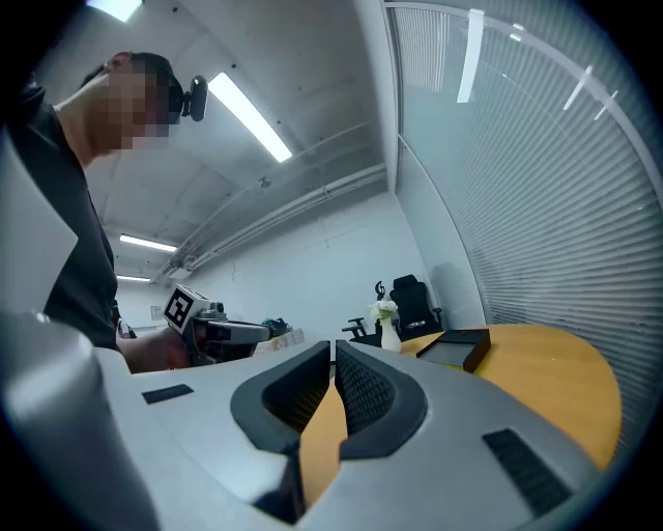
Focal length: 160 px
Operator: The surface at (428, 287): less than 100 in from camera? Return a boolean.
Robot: True
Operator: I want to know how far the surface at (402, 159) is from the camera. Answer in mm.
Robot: About 1417 mm
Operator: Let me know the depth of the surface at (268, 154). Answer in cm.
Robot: About 232.8 cm
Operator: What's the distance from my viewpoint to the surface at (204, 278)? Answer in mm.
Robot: About 3851 mm
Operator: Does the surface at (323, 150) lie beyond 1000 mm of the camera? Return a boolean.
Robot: True
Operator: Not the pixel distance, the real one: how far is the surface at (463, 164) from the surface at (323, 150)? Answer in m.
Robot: About 2.400 m
